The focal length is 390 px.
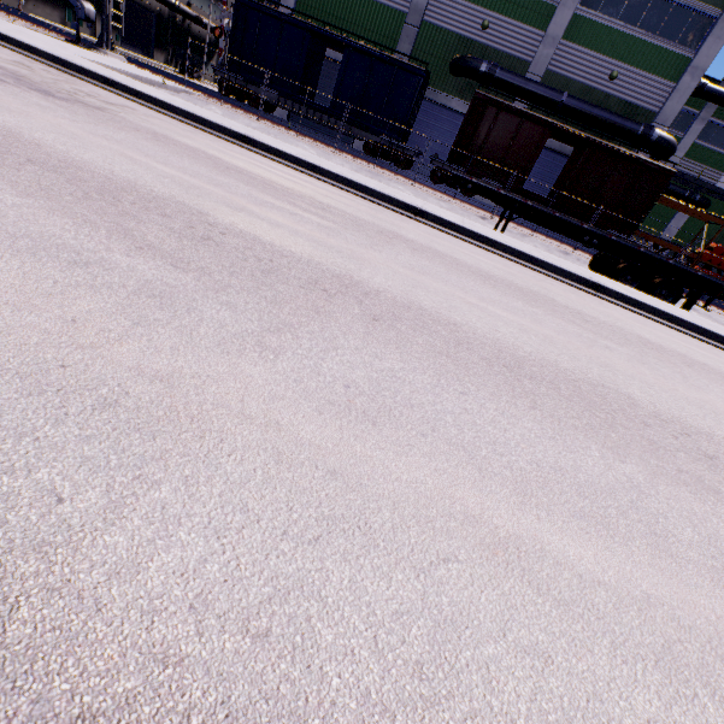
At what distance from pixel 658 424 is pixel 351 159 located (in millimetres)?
18900

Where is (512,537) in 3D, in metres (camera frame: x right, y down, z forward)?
(0.70, 0.82, 1.80)

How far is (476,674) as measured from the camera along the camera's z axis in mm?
1234

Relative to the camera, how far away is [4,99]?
17.9 ft

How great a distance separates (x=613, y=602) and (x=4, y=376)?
2750mm

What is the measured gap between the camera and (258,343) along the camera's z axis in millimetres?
2427

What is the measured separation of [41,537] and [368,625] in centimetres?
103

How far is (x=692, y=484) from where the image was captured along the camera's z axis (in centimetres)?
293

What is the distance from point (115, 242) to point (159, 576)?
105 inches

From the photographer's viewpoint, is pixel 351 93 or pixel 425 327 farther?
pixel 351 93

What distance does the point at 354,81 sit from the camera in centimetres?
2157

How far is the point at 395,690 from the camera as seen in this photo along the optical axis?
111 cm

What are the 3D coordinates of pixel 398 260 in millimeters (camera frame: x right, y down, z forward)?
(517, -1464, 5640)

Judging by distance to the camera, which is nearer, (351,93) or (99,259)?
(99,259)

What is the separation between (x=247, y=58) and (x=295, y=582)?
28302 mm

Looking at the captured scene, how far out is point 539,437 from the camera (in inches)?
106

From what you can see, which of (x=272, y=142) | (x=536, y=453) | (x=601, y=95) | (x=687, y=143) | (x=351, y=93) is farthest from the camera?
(x=687, y=143)

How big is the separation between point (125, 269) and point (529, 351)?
12.6 feet

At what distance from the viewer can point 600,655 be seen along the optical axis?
1.45 metres

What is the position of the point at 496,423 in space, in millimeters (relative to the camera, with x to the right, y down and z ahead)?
(922, 423, 2658)

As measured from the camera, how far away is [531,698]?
4.05ft

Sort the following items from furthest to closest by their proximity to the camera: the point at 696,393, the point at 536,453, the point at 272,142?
the point at 272,142 > the point at 696,393 > the point at 536,453

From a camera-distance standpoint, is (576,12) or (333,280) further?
(576,12)
